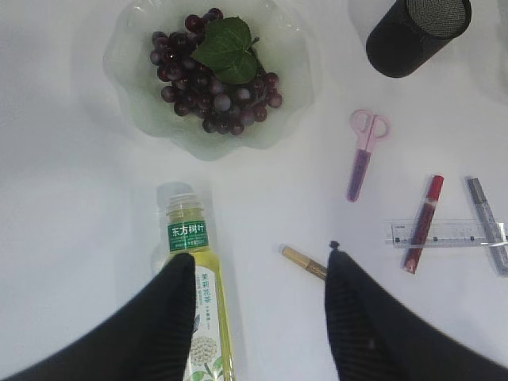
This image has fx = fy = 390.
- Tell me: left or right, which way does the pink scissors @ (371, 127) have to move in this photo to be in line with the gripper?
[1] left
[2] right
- [1]
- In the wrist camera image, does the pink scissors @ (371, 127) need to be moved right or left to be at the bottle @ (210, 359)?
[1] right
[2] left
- [2]
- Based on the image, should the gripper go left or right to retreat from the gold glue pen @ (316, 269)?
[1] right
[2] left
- [2]
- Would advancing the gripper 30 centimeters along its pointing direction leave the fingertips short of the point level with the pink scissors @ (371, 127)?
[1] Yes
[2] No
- [1]
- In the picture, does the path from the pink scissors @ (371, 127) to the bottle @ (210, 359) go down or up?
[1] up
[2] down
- [2]
